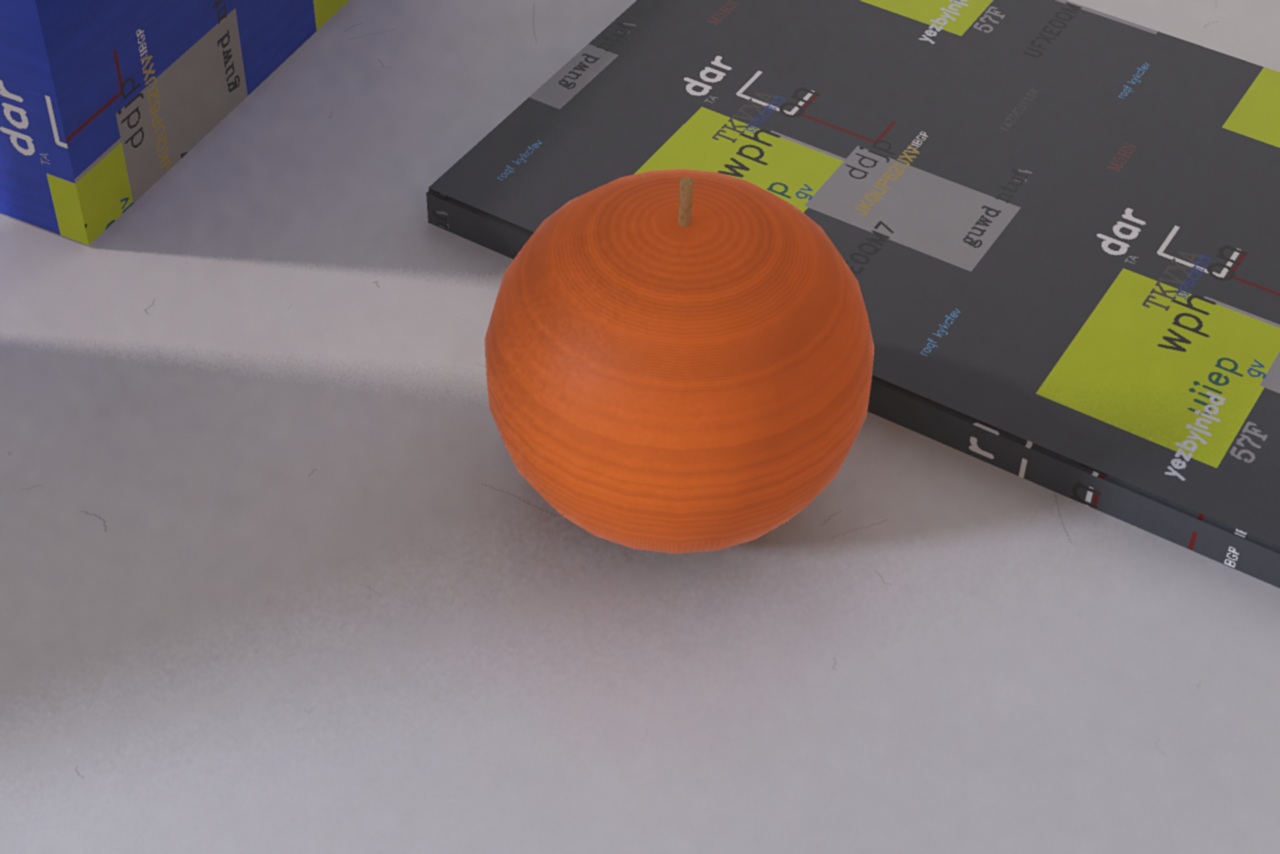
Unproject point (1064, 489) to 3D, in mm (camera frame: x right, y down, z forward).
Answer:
(92, 14, 454)

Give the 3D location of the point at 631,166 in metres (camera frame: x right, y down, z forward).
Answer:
(-0.002, -0.064, 0.516)

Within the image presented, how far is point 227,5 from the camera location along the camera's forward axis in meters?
0.53

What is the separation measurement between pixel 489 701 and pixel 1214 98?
26.0 cm

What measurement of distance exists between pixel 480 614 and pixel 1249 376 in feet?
0.59

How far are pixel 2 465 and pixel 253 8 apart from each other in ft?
0.49

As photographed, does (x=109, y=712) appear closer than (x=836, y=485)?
Yes

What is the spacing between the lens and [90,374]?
47.6 cm

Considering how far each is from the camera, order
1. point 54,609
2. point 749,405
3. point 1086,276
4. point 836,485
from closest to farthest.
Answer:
point 749,405, point 54,609, point 836,485, point 1086,276

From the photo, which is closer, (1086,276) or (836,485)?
(836,485)

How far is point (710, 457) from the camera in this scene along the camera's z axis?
15.56 inches

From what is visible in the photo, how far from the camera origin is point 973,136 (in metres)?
0.53

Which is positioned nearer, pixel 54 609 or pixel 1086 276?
pixel 54 609

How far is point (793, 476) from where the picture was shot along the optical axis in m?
0.41

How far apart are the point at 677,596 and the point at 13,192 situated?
198mm

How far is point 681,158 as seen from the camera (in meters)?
0.52

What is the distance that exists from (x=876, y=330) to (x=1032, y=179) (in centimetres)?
7.1

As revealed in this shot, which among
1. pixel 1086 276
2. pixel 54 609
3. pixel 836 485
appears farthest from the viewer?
pixel 1086 276

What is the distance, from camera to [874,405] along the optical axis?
1.541 feet

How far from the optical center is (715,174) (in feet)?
1.39

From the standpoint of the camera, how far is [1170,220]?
50.6cm

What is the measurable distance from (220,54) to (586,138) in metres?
0.10

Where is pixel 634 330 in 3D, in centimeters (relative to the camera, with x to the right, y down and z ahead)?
(-0.1, -1.8, 39.1)
